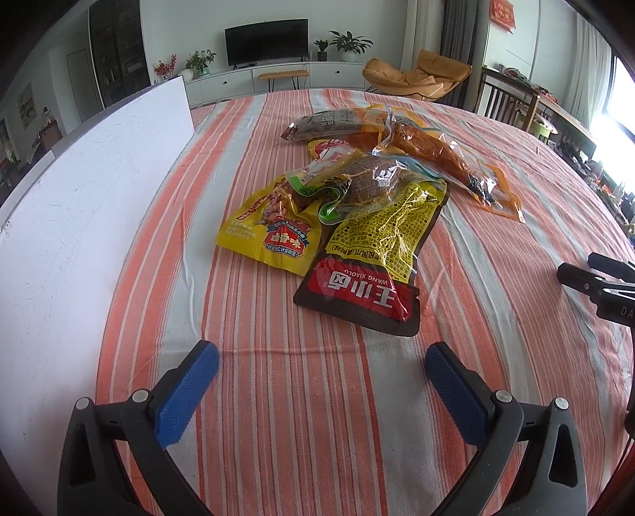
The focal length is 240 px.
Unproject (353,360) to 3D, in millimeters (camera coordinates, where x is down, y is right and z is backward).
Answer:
(41, 15, -109)

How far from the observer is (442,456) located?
0.257ft

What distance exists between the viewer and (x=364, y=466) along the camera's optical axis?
0.261 feet

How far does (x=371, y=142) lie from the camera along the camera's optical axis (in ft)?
0.695

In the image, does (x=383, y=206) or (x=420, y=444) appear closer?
(x=420, y=444)

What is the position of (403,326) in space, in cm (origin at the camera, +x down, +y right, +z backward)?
(2.5, 3.9, -10.9)

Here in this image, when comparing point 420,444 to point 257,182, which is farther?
point 257,182

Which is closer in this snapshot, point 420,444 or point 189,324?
point 420,444

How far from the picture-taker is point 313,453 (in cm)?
8.4

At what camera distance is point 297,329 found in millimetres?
119

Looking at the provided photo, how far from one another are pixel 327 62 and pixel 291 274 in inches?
104.24

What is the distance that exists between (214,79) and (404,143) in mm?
2709

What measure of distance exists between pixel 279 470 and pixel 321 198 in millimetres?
146

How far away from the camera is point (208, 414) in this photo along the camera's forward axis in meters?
0.092

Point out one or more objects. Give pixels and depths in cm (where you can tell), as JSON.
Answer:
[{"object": "striped tablecloth", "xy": [278, 397], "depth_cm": 9.9}, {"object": "yellow packet", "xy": [270, 230], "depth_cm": 14.5}, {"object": "drumstick", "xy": [441, 155], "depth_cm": 18.2}, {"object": "dark packet", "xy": [330, 123], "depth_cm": 22.7}, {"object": "white board", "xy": [79, 222]}]

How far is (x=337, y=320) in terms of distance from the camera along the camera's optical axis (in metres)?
0.122

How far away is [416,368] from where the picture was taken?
105mm

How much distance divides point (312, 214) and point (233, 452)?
13.6cm
